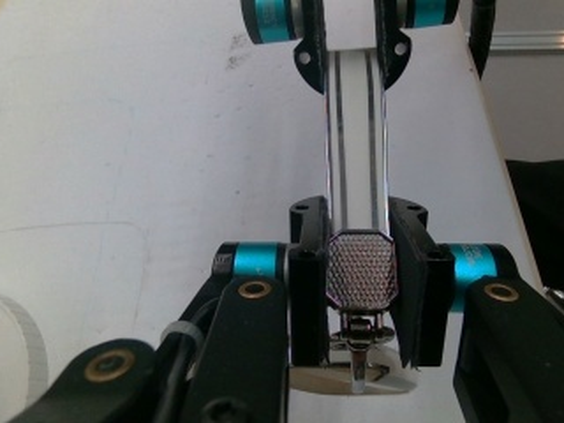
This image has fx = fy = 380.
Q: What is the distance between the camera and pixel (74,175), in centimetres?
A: 33.1 cm
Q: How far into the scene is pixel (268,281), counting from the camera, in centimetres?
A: 7.3 cm
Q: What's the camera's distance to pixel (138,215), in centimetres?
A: 30.1 cm
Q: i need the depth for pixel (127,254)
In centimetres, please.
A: 28.7 cm
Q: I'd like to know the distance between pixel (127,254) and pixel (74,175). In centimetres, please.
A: 9.6 cm
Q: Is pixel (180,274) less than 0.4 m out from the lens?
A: yes
